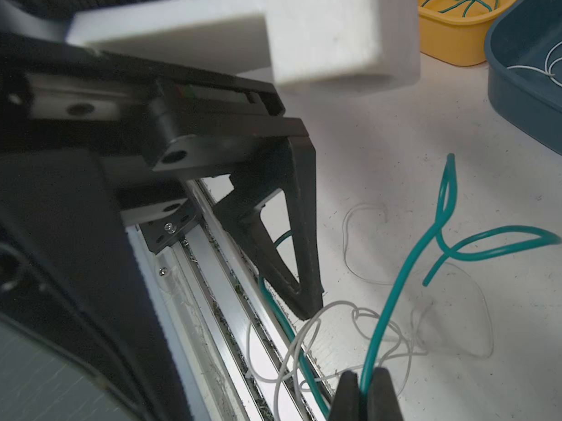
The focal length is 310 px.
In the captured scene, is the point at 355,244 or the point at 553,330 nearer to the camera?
the point at 553,330

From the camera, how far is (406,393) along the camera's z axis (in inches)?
9.03

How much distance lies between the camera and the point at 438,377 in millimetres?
221

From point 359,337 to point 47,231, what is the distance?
25.4 cm

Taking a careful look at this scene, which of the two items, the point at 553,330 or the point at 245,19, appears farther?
the point at 553,330

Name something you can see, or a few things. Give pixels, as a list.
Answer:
- tangled white wire [303,333]

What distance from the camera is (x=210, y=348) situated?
1.090 ft

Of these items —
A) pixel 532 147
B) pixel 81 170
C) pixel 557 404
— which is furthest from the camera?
pixel 532 147

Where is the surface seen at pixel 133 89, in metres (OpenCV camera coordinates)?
(-0.037, -0.030, 0.091)

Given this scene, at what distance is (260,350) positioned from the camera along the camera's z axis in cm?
31.1

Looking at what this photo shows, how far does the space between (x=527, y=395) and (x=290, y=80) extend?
261mm

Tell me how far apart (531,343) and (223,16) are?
0.275m

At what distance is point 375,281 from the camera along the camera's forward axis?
0.945ft

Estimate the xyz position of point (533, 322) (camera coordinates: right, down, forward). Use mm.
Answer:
(198, 84, 202)

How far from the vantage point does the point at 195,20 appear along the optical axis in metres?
0.070

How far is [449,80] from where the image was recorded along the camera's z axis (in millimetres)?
351

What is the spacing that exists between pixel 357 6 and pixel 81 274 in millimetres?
77

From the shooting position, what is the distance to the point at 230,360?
32.2 centimetres
